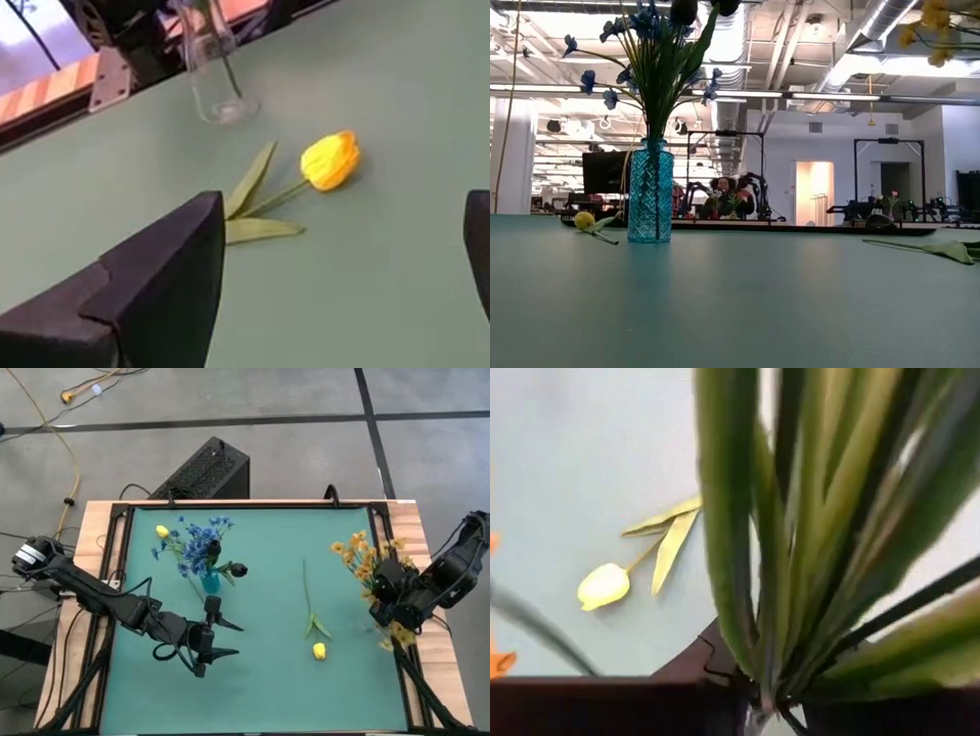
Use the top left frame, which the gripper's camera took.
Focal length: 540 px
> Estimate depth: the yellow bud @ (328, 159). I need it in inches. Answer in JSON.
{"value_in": 16}
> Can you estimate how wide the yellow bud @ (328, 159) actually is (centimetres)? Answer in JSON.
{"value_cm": 5}
